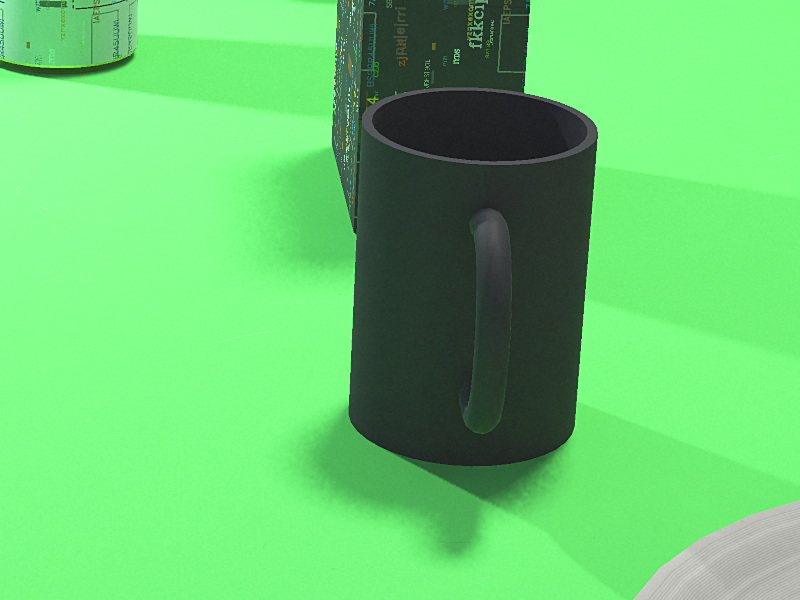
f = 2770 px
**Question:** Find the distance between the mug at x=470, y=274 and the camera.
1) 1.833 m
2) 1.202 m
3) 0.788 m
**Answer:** 3)

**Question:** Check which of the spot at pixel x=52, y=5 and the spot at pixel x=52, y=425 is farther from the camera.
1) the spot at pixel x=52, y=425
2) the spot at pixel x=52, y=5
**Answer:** 2)

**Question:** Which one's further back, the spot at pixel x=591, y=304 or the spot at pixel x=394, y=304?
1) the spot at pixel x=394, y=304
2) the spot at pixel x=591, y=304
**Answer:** 2)

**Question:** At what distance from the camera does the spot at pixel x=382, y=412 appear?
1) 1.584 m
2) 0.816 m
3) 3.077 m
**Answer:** 2)

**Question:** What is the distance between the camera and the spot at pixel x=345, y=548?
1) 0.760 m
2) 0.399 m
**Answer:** 1)

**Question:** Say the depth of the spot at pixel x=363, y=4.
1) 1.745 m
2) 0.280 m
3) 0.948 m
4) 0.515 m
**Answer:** 3)

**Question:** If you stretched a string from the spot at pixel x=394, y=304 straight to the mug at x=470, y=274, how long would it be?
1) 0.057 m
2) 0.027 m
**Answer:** 2)

